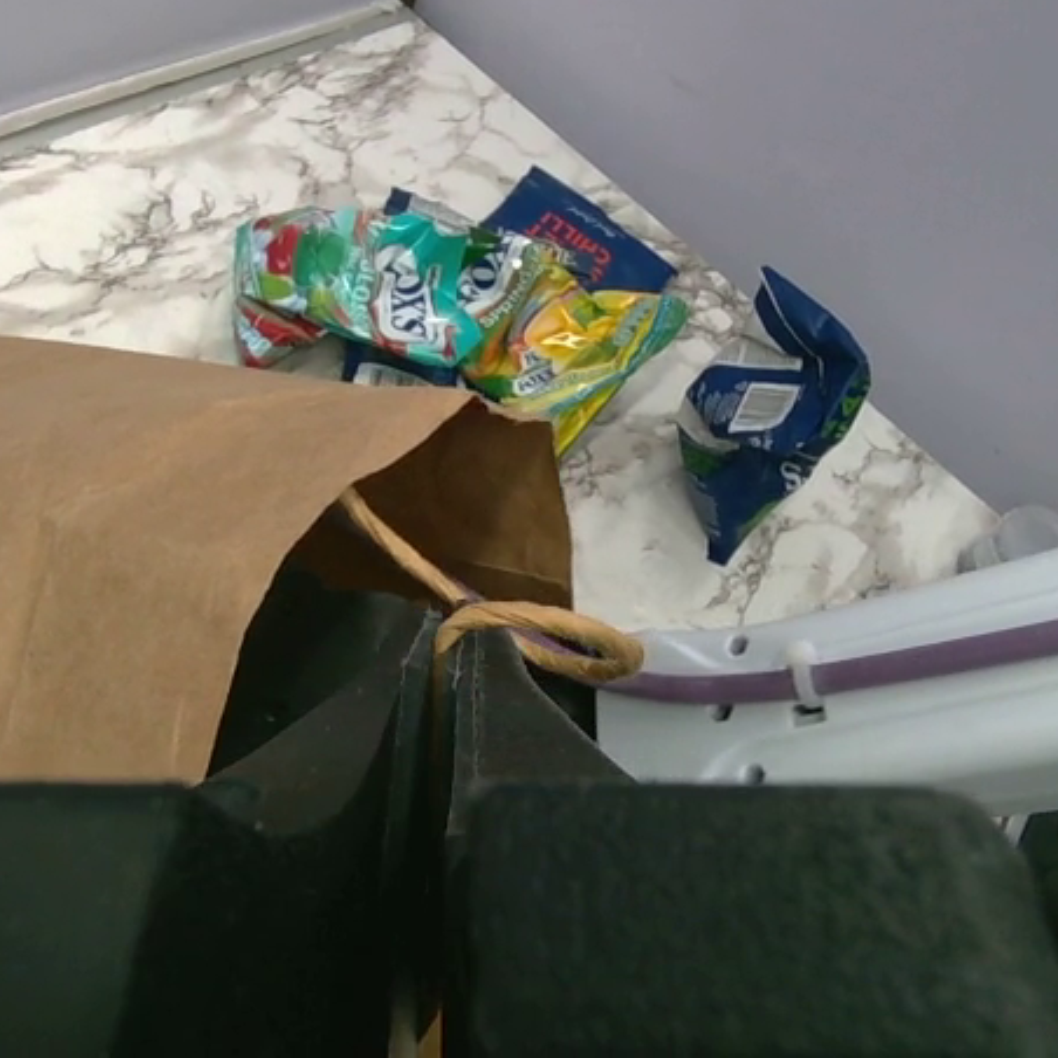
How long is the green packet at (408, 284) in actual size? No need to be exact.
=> around 163 millimeters
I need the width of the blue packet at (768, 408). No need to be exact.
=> Maybe 83 millimeters.
